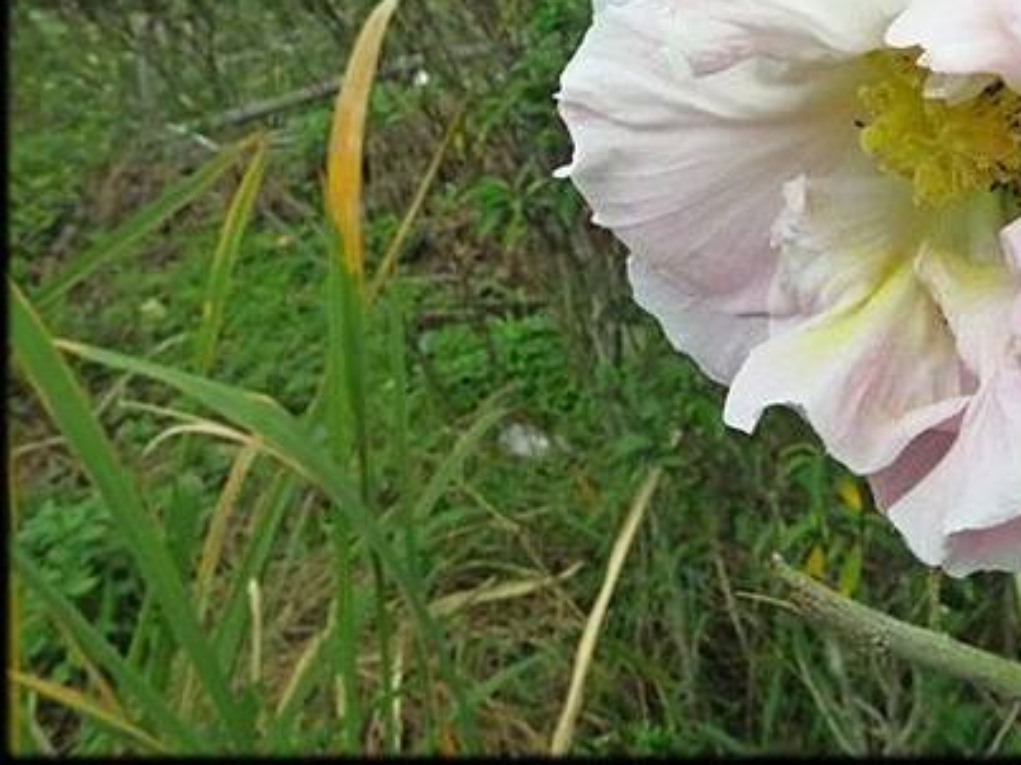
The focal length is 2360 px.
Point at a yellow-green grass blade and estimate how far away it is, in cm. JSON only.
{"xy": [292, 459], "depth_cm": 70.0}
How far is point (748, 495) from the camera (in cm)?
89.5
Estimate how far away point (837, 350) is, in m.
0.418
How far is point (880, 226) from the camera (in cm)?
43.0
